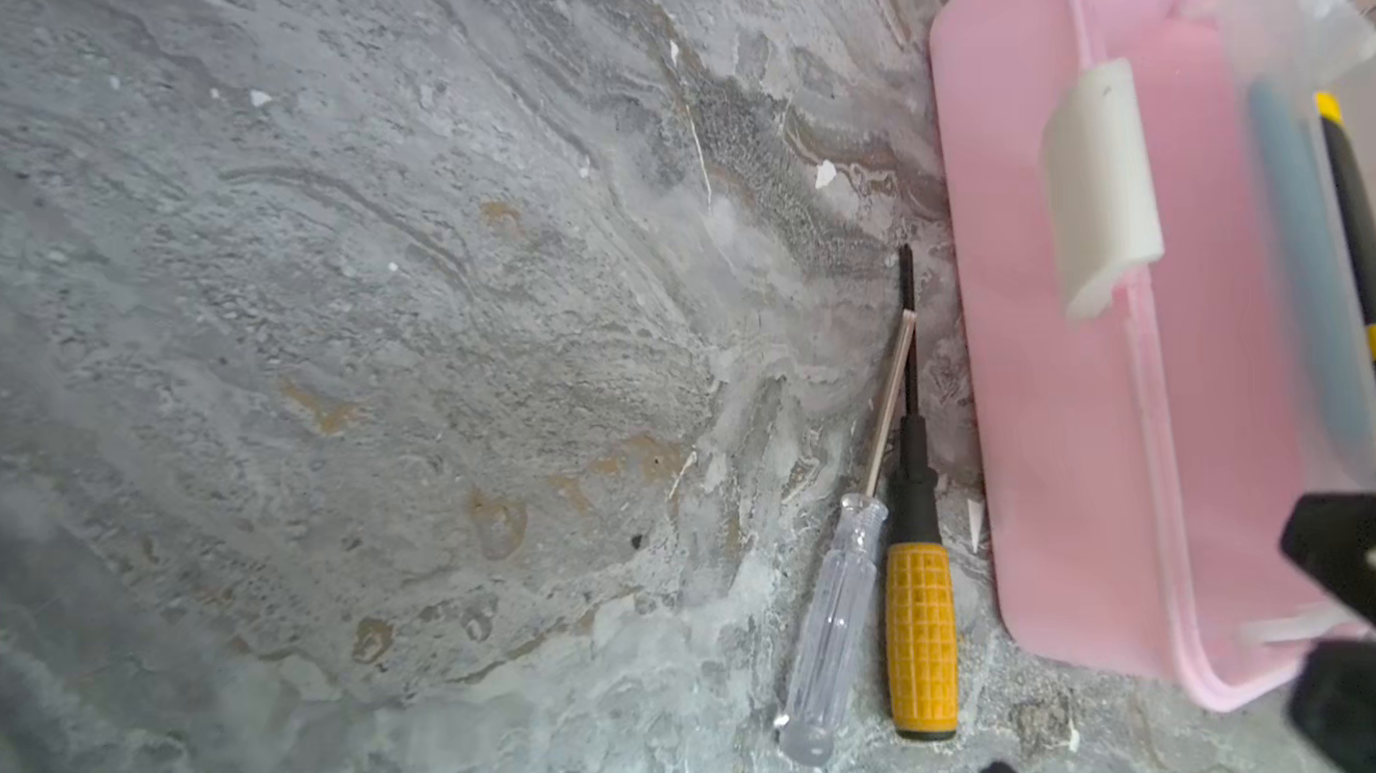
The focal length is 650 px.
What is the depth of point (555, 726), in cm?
15.7
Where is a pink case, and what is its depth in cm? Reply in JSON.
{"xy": [1145, 472], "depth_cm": 19.0}
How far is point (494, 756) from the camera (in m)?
0.15
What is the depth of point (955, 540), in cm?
24.0
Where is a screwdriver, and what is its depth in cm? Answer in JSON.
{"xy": [921, 604], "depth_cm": 20.3}
